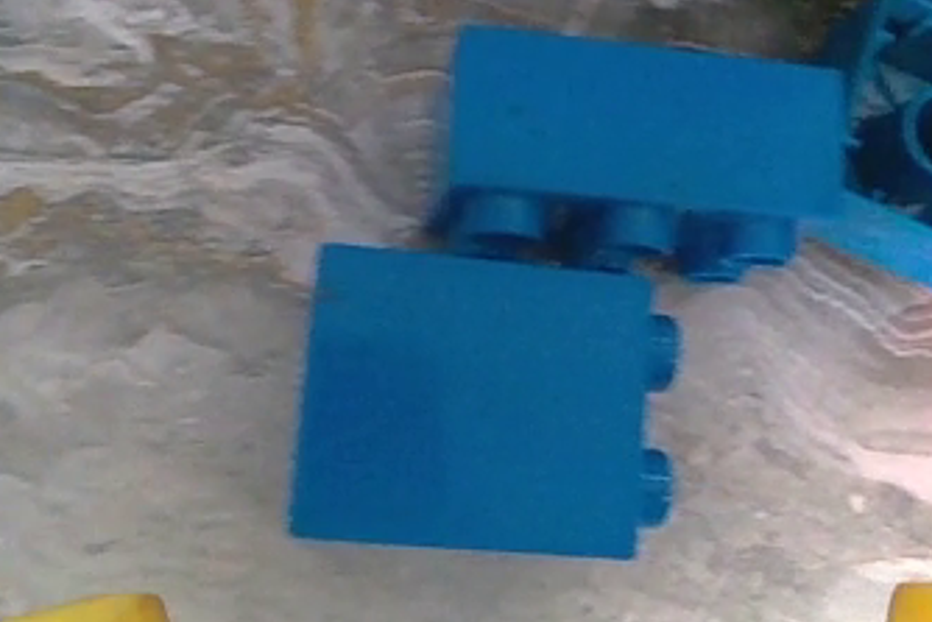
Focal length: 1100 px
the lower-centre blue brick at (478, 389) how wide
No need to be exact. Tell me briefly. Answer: Something like 37 millimetres.
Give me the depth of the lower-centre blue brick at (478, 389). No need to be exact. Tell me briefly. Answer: The depth is 120 millimetres.
